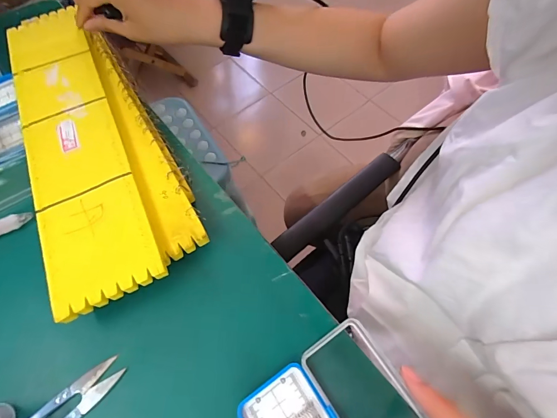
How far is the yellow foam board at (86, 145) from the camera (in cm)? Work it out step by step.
Edge pixels: (21, 23), (116, 300)
Actual size ≈ 27.8 cm
Size in the image = sqrt((116 - 21)^2 + (300 - 23)^2) = 293 px
Focal length ≈ 320 px
Depth = focal length * actual size / size in the image = 320 * 27.8 / 293 = 30.4 cm
